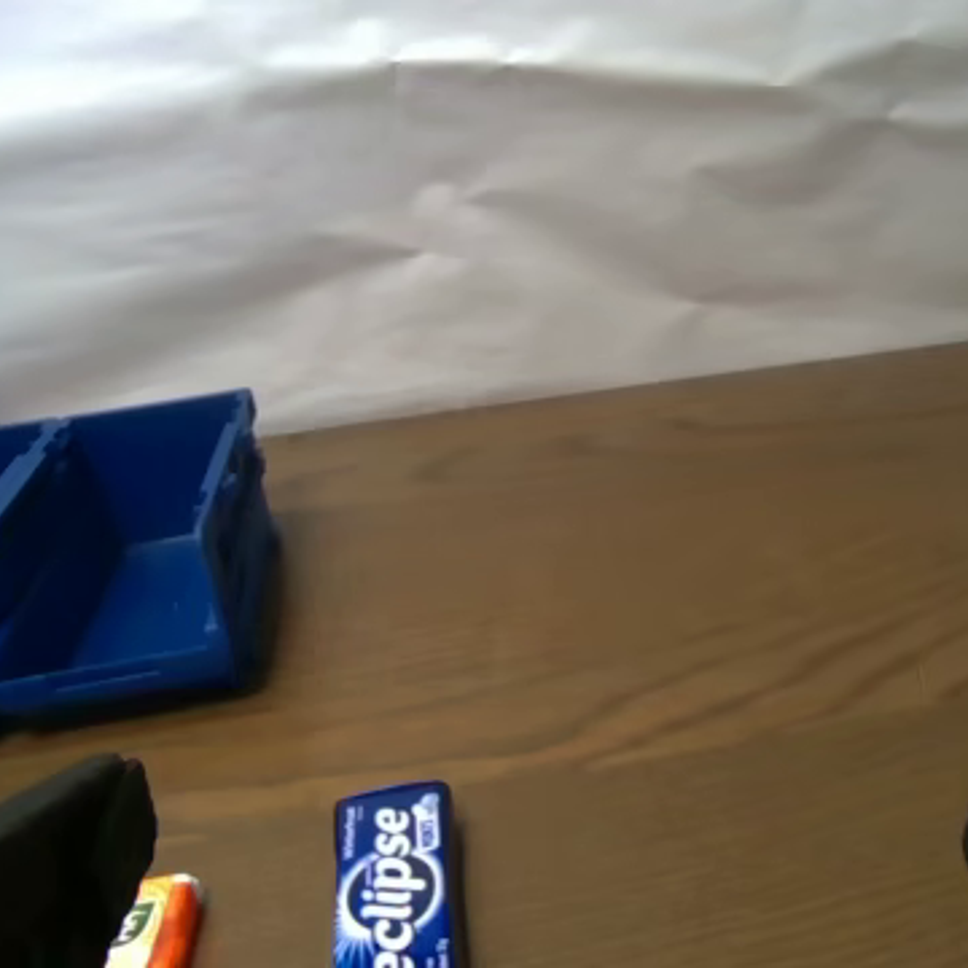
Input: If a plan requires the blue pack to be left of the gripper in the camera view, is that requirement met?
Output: Yes
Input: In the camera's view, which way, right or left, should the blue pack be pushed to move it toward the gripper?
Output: Right
